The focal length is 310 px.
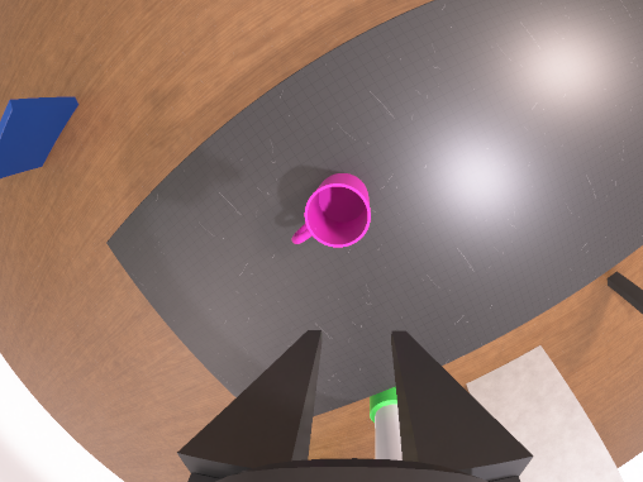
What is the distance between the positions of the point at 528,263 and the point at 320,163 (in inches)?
13.85

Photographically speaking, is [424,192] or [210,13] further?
[210,13]

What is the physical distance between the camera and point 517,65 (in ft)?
1.059

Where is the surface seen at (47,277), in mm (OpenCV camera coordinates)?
(-1931, 202, 1585)

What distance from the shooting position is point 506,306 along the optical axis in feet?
1.445

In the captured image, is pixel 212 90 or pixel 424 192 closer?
pixel 424 192

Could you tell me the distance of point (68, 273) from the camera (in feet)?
5.032

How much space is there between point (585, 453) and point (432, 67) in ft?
4.577

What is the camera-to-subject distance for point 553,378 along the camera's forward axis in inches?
42.55

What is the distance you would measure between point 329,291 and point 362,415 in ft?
4.824

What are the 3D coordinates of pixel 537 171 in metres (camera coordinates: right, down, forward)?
(0.307, -0.108, 0.366)

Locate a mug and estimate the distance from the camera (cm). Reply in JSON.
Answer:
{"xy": [337, 213], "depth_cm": 42.3}

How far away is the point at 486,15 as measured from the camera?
0.306m

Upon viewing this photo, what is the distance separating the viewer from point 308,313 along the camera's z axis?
19.11 inches

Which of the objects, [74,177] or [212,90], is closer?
[212,90]

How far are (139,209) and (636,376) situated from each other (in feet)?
9.777

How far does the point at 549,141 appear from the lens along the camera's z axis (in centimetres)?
34.9

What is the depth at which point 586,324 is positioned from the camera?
1232 millimetres
